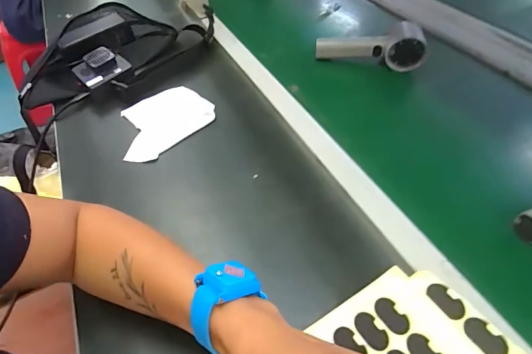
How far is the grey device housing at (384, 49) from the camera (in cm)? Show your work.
Edge pixels: (315, 59), (425, 37)
Real size: about 17.4 cm
Apparent size = sqrt((425 - 315)^2 + (59 - 37)^2) = 112 px
Focal length: about 350 px
Depth = focal length * real size / apparent size = 350 * 17.4 / 112 = 54.4 cm
